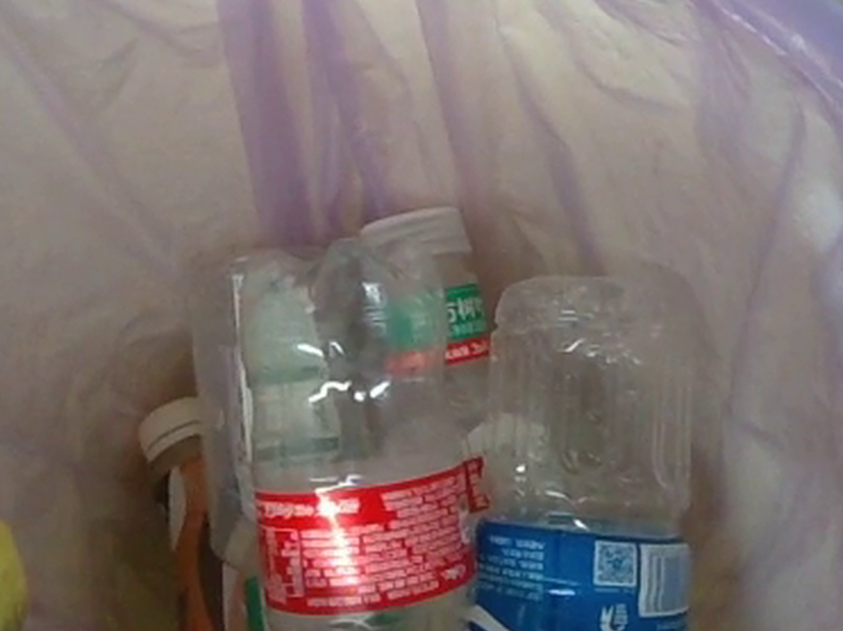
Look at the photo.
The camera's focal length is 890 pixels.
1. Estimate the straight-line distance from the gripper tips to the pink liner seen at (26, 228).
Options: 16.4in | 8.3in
8.3in
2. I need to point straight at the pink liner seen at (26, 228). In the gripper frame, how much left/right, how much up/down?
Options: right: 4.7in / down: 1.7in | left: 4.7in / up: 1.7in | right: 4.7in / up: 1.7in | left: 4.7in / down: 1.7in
left: 4.7in / down: 1.7in
